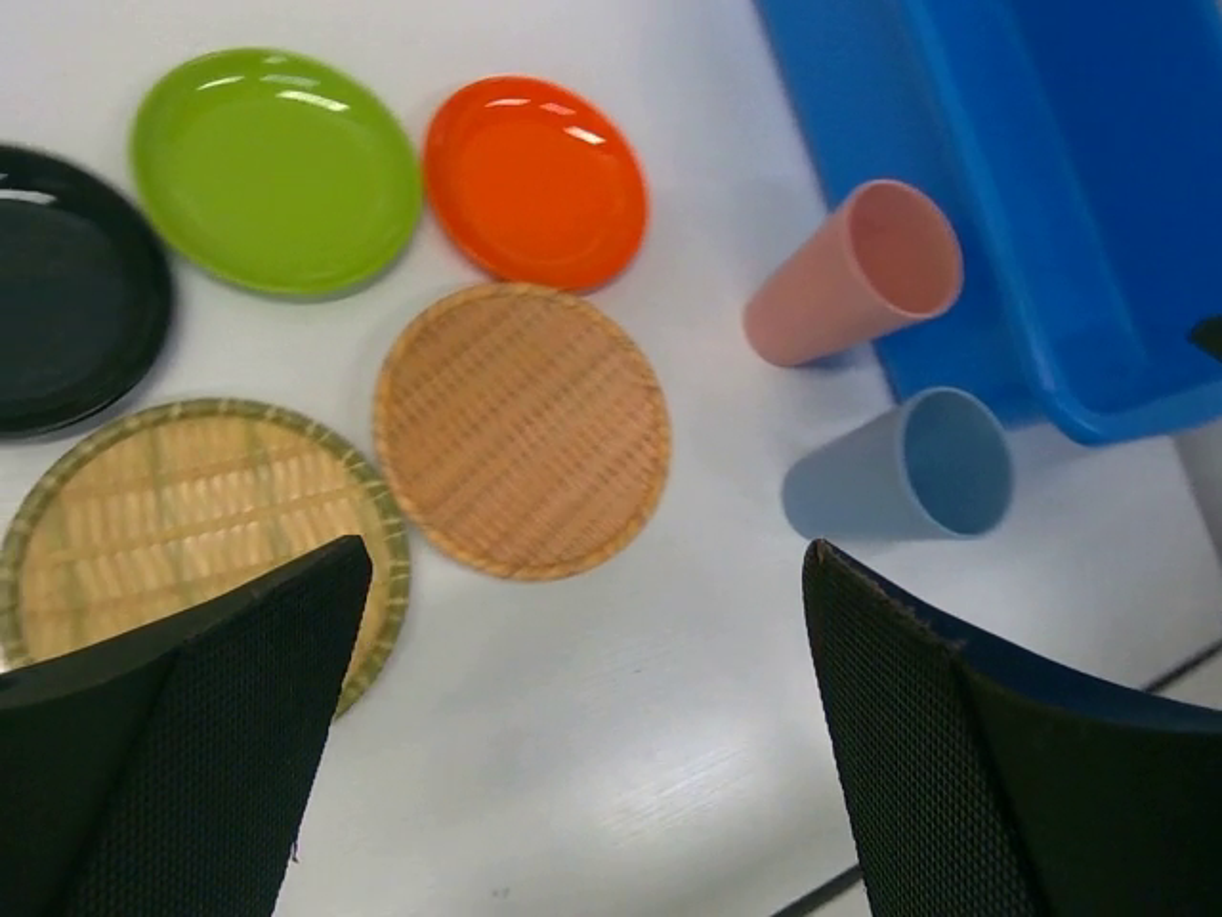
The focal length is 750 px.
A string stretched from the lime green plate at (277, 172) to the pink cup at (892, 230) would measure 0.371 meters.
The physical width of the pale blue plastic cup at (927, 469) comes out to 0.075 meters.
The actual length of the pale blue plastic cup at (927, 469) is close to 0.132 meters.
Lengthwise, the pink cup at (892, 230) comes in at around 0.133 meters.
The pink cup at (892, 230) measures 0.076 meters across.
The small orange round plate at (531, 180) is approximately 0.146 meters in width.
